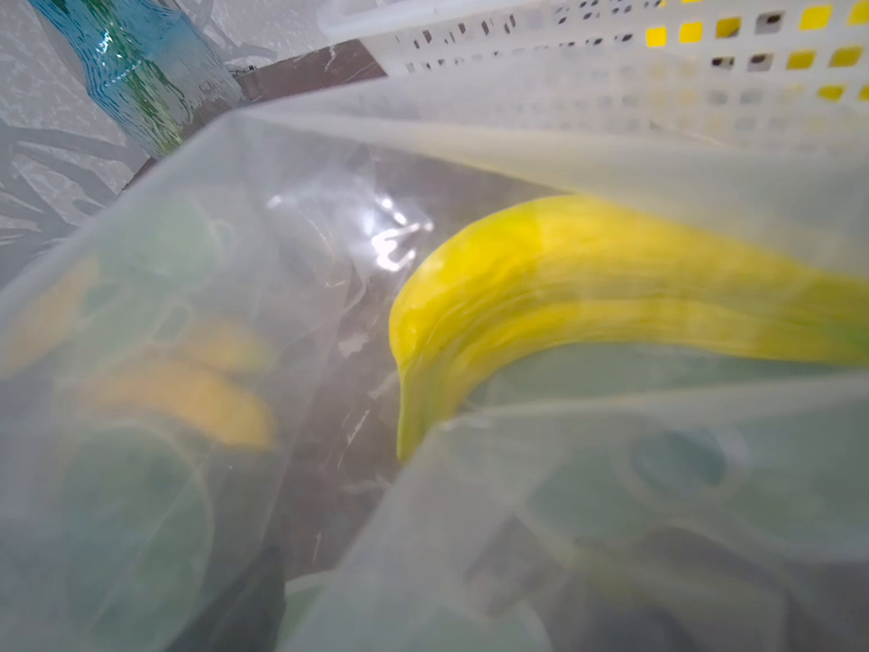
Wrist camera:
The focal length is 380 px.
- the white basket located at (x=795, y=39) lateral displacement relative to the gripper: right: 11.7 centimeters
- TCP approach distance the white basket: 9.1 centimeters
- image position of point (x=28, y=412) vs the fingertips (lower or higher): higher
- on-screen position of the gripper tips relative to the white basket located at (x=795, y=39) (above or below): below
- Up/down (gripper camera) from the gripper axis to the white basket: up
